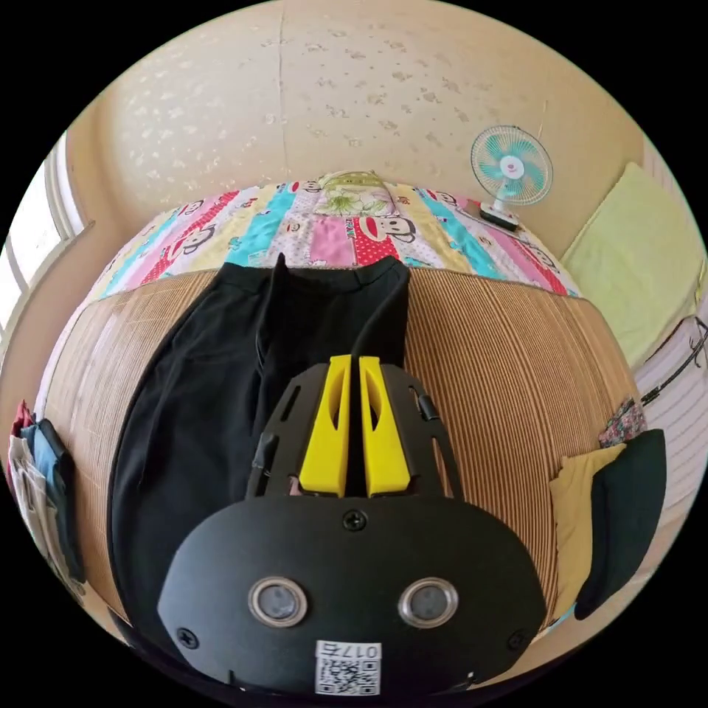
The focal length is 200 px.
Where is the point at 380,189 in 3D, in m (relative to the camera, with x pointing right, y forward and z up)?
(0.085, 0.508, 0.535)

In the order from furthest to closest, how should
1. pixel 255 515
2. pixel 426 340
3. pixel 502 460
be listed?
pixel 426 340, pixel 502 460, pixel 255 515

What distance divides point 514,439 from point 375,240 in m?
0.45

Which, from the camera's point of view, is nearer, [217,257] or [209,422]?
[209,422]

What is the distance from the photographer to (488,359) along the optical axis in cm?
25.9

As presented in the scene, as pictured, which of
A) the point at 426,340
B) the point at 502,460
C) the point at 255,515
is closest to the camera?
the point at 255,515

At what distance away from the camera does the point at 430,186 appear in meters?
0.65

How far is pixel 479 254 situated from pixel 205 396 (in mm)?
618

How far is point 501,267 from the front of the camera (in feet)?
1.29

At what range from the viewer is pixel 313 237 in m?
0.41

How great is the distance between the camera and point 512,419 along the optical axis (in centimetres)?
21.5

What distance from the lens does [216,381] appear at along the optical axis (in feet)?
0.73

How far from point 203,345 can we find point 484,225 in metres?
0.84

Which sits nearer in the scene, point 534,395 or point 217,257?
point 534,395

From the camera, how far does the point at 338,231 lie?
42.1 centimetres

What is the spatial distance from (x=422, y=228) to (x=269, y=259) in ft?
1.27

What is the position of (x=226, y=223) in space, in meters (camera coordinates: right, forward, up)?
(-0.369, 0.456, 0.403)

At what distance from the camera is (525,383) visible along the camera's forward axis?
24.1 cm

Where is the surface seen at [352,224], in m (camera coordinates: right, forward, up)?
(-0.002, 0.443, 0.336)

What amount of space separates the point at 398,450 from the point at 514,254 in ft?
2.25

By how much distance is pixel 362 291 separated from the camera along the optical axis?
295mm

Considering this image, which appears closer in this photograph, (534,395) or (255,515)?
(255,515)

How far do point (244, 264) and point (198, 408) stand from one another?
0.940 feet
